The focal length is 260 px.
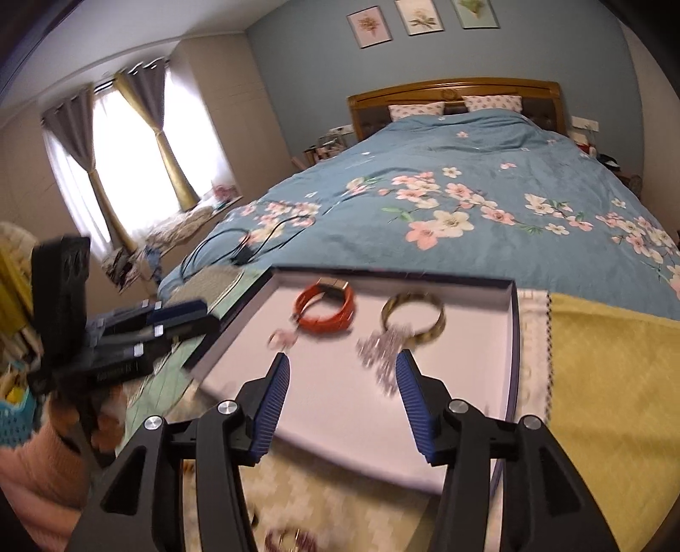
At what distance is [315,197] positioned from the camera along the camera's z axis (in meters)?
1.00

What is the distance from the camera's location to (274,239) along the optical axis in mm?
778

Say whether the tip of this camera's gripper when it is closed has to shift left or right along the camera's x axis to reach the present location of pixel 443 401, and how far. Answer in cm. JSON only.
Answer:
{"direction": "right", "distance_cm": 3.4}

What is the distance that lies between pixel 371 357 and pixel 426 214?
396 millimetres

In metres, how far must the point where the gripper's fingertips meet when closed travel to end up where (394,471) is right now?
0.09

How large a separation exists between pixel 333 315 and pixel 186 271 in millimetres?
865

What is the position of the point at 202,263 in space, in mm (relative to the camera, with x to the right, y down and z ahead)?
(-498, -108, 836)

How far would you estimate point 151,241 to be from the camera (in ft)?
5.88

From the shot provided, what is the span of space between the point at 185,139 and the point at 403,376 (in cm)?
285.5

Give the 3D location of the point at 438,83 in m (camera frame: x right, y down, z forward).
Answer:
(0.751, -1.631, 1.426)

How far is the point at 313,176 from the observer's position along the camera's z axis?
120.5cm

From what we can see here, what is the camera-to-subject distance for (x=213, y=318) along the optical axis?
18.0cm

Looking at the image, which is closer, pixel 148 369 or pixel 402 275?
pixel 148 369

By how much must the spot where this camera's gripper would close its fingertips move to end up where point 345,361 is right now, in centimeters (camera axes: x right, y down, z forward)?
(0.2, 2.5, 10.4)

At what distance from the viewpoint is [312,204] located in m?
0.95

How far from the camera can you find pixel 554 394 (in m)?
0.14

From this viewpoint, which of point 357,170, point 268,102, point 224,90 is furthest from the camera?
point 268,102

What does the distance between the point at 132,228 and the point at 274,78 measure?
211.1 cm

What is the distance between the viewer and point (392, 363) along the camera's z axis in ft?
0.71

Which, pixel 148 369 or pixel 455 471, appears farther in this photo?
pixel 148 369

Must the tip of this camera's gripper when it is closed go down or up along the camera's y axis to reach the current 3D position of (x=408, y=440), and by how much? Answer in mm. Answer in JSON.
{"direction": "down", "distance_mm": 69}

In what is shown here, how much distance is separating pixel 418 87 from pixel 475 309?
84.72 inches

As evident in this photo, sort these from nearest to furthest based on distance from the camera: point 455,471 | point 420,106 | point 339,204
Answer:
point 455,471 < point 339,204 < point 420,106

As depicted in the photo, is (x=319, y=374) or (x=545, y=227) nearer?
(x=319, y=374)

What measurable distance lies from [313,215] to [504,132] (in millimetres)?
1276

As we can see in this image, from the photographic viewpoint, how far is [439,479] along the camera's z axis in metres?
0.13

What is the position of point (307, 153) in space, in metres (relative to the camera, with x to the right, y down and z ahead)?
(-0.327, -1.362, 2.246)
